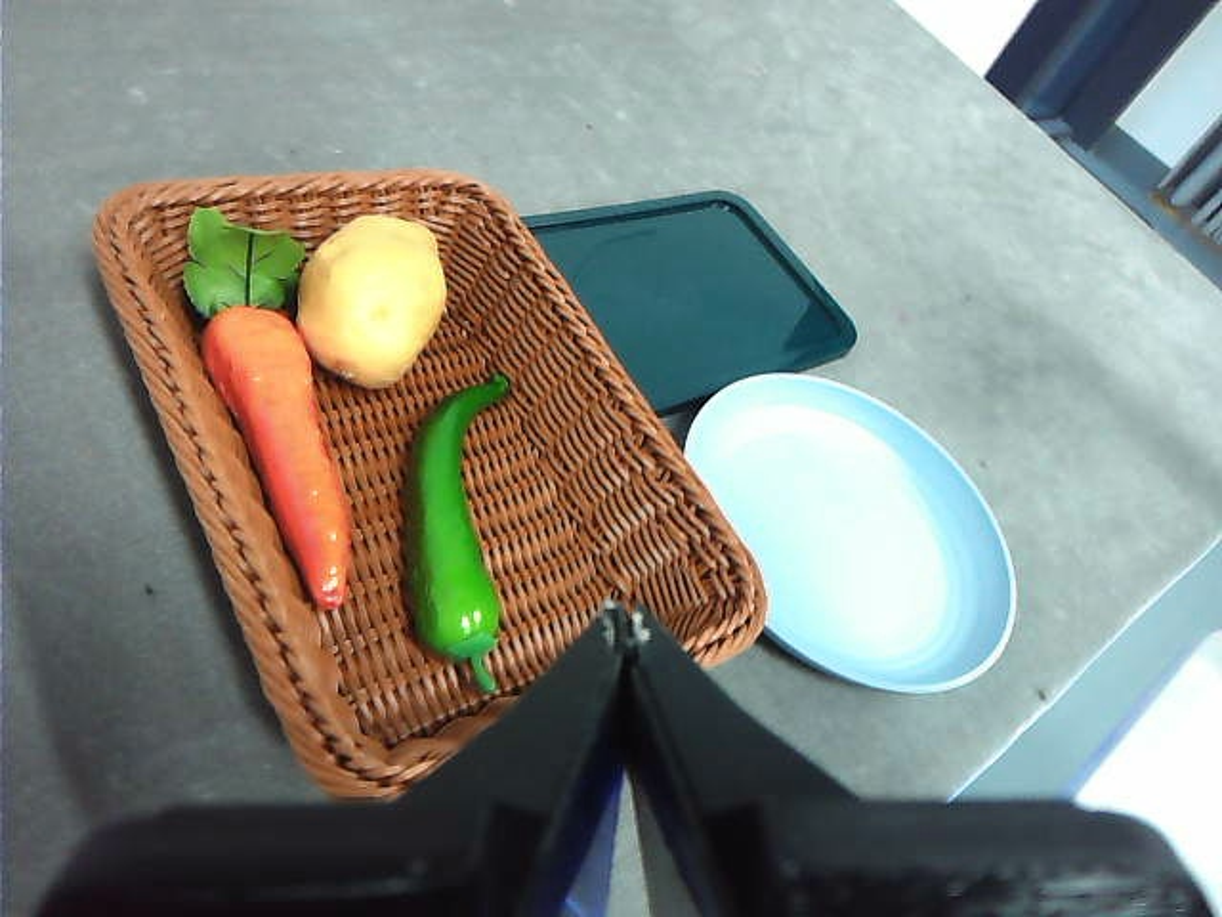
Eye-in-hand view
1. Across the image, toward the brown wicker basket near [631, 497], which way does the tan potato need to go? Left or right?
Right
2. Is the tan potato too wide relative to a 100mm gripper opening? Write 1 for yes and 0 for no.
0
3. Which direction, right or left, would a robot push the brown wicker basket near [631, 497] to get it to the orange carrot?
Left
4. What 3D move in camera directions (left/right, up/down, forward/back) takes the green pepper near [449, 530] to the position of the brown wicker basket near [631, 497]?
Right 74mm / up 11mm / forward 49mm
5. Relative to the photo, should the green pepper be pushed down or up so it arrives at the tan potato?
Up
